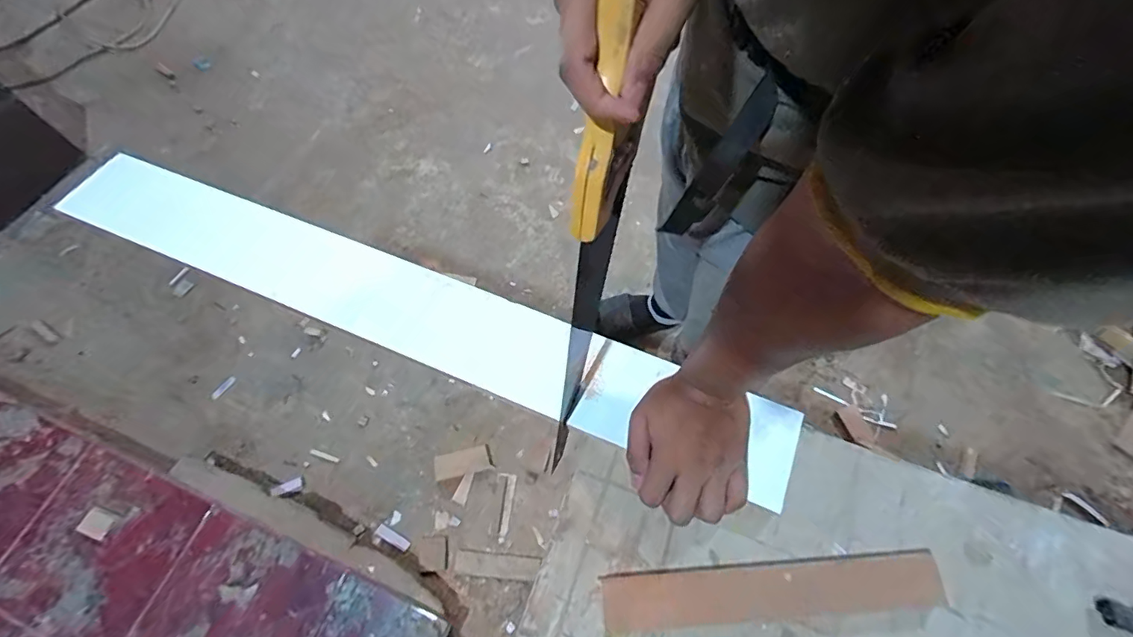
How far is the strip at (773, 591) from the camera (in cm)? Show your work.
Edge pixels: (601, 606), (941, 577)
Real size ≈ 28.5 cm
Size in pixels = √((941 − 601)² + (606 − 577)²) = 341 px
Focal length ≈ 500 px
Depth = focal length × real size ÷ size in pixels = 500 × 28.5 ÷ 341 = 41.8 cm
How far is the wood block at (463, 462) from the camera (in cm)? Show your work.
Edge pixels: (434, 469), (490, 455)
Real size ≈ 13.2 cm
Size in pixels = √((490 − 434)² + (469 − 455)²) = 58 px
Depth = focal length × real size ÷ size in pixels = 500 × 13.2 ÷ 58 = 113.8 cm
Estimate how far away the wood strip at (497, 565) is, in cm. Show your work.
Edge pixels: (454, 561), (538, 570)
Real size ≈ 17.8 cm
Size in pixels = √((538 − 454)² + (570 − 561)²) = 84 px
Depth = focal length × real size ÷ size in pixels = 500 × 17.8 ÷ 84 = 106.0 cm
